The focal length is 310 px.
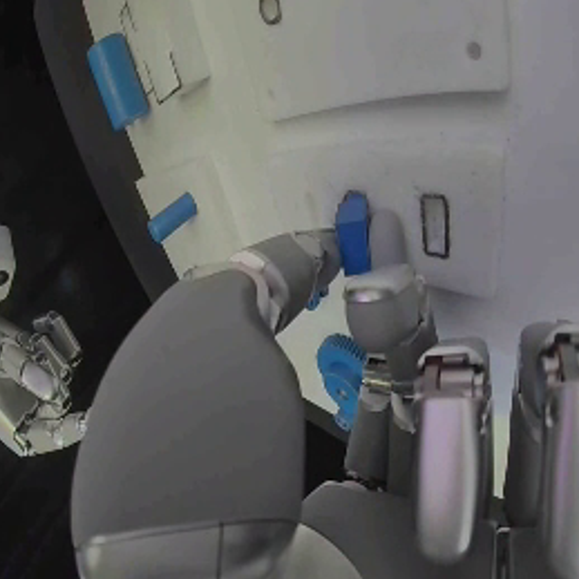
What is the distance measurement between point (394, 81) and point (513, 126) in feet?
0.14

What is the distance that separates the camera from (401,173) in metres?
0.11

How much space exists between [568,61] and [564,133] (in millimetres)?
19

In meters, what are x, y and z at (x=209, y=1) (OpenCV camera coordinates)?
(-0.046, -0.119, 0.132)

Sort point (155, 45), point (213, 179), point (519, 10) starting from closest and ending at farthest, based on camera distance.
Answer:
point (519, 10) → point (155, 45) → point (213, 179)

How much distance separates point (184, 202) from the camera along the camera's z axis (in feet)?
0.70

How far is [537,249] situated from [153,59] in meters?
0.21

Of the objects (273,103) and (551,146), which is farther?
(273,103)

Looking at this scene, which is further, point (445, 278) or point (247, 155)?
point (247, 155)

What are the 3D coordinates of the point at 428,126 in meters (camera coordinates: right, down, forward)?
(0.049, -0.049, 0.099)

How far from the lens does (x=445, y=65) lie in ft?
0.26

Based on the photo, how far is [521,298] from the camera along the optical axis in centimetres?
10.4

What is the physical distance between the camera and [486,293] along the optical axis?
0.363 ft

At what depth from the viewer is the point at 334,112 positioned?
0.12 m

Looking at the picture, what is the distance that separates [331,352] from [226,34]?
17.0 cm

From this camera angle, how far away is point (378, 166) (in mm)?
116

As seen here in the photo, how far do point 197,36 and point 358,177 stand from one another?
4.43 inches

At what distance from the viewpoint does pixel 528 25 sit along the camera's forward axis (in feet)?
0.19

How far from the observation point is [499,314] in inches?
4.57

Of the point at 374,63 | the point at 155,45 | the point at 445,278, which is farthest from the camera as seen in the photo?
the point at 155,45

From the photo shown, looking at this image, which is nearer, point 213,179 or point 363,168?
point 363,168

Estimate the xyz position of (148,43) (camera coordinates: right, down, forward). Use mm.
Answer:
(-89, -119, 156)
